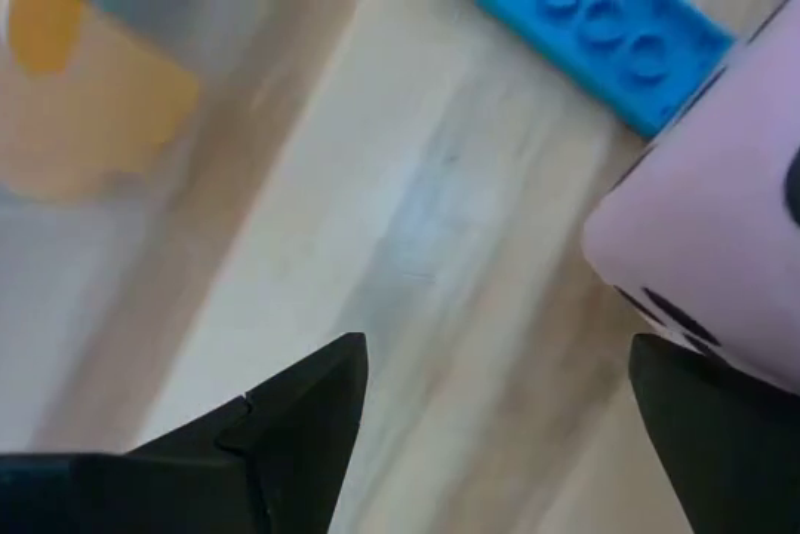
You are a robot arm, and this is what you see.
Operator: The blue block at pixel (639, 49) is fixed in place. Closer to the camera or farther from it: which way does the pink die at pixel (760, 232) have to go to reach it? Answer in JSON.
Robot: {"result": "farther"}
Operator: On the screen, which way vertically is the blue block at pixel (639, 49) from the pink die at pixel (760, 232)? Up or down? Answer in JSON.
Robot: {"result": "up"}
Operator: If we want the gripper farther from the blue block at pixel (639, 49), do we nudge it right or left? Answer in JSON.
Robot: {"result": "left"}
Operator: Quick check: is the end effector to the right of the pink die at pixel (760, 232)? Answer in JSON.
Robot: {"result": false}
